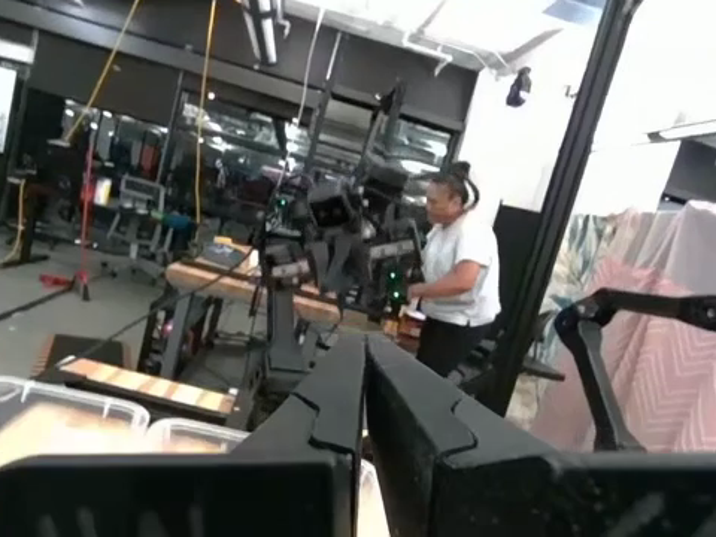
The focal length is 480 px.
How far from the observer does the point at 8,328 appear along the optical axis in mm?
2907

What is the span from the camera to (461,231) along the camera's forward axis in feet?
7.42

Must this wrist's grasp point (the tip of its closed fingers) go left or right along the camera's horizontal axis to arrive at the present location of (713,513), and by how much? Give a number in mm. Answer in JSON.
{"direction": "right", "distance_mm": 26}

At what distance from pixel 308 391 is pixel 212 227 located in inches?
196.01

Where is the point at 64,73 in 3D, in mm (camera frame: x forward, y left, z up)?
(4459, 2857, 1900)

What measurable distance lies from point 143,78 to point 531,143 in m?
3.99

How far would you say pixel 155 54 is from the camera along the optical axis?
463.2cm

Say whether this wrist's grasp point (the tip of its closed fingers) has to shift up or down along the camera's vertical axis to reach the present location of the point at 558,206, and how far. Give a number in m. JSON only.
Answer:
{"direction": "up", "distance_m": 0.120}

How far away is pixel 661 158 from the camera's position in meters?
4.73

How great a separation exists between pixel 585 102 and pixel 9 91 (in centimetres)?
529.7

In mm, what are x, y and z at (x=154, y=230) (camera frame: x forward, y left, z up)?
(4685, 2046, 382)

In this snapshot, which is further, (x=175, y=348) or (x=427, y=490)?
(x=175, y=348)

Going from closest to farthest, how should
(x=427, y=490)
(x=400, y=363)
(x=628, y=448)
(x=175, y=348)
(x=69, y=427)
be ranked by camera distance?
(x=427, y=490), (x=400, y=363), (x=69, y=427), (x=628, y=448), (x=175, y=348)

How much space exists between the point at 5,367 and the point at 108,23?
3645mm

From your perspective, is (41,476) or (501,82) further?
(501,82)

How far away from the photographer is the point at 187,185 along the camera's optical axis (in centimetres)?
474.8

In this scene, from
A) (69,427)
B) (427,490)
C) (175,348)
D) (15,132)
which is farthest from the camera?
(15,132)

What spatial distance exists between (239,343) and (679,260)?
2.91 m

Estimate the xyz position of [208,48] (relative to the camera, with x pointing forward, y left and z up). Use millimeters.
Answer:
(4735, 1510, 2210)

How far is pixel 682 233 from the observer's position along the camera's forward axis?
3246mm

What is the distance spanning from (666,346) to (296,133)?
367.6cm

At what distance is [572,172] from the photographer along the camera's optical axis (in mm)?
804

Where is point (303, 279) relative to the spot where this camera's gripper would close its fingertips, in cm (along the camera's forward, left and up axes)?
(48.4, 6.9, 0.6)

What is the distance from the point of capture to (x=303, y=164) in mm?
4994

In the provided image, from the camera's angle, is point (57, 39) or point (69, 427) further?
point (57, 39)

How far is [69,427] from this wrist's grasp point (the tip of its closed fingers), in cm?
54.8

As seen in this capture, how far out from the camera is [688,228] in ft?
10.47
